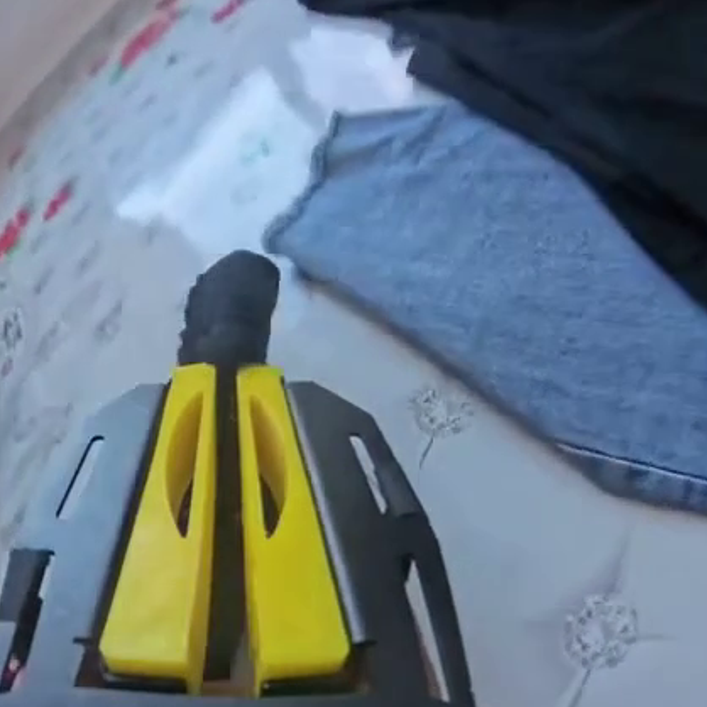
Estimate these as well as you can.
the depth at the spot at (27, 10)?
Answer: Roughly 0.942 m.
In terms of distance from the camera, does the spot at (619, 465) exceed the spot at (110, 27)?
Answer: No.
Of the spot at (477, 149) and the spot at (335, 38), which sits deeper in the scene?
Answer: The spot at (335, 38).
